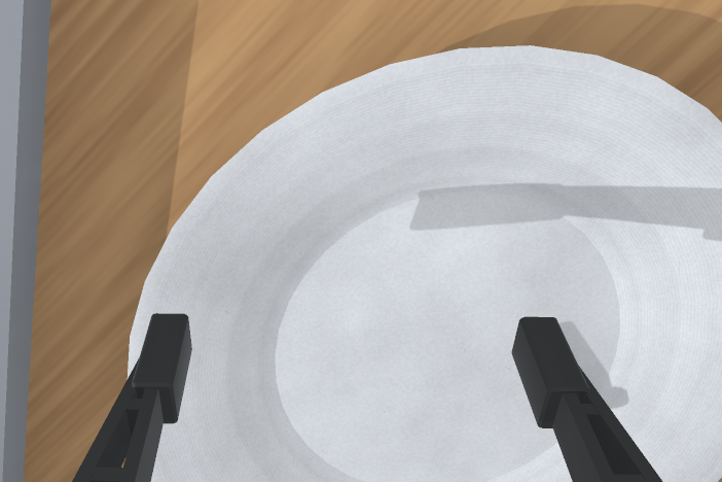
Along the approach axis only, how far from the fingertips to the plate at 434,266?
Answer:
42 mm
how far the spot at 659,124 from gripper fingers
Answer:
86 mm
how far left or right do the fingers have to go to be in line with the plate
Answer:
right: 25 mm
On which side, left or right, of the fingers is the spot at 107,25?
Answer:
left
